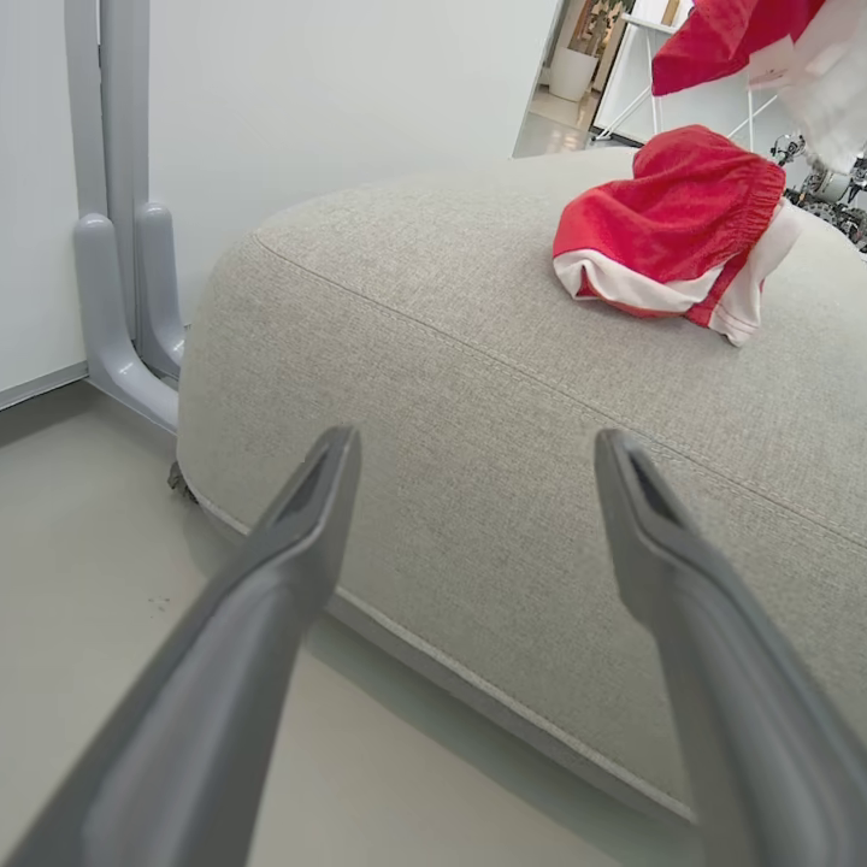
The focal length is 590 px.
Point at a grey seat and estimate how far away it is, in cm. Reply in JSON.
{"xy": [531, 397], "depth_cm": 33.2}
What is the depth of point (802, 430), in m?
0.327
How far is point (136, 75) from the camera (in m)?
0.534
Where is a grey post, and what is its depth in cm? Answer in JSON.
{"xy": [110, 242], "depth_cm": 57.2}
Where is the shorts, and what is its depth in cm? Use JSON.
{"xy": [670, 229], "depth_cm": 34.8}
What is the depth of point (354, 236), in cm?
39.9
